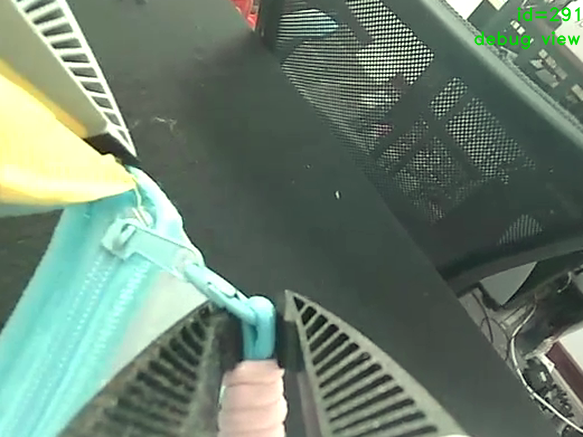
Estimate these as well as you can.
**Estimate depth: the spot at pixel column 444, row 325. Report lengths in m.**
0.475 meters

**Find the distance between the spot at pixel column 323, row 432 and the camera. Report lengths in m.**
0.086 meters

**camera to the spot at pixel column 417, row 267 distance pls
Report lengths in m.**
0.507 meters

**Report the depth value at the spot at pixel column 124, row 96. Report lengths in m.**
0.461 meters

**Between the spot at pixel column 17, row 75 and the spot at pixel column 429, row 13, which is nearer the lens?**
The spot at pixel column 17, row 75

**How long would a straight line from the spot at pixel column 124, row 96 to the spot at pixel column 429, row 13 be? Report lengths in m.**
0.285 meters

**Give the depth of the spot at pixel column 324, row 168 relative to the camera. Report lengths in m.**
0.531 meters

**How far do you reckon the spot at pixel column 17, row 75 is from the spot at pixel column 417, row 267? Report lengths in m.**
0.428 meters

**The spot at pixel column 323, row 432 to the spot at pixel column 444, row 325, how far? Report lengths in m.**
0.418 meters

